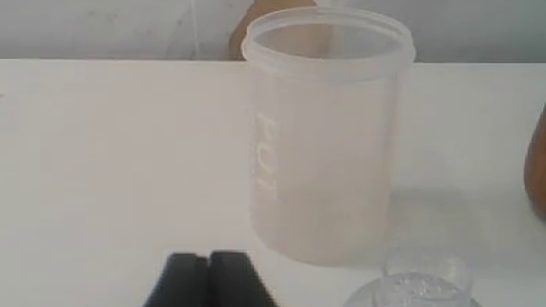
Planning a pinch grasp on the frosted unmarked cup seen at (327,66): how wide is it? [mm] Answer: Approximately 81mm.
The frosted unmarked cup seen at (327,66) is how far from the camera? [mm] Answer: Approximately 352mm.
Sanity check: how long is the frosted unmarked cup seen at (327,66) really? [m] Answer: Approximately 0.154m.
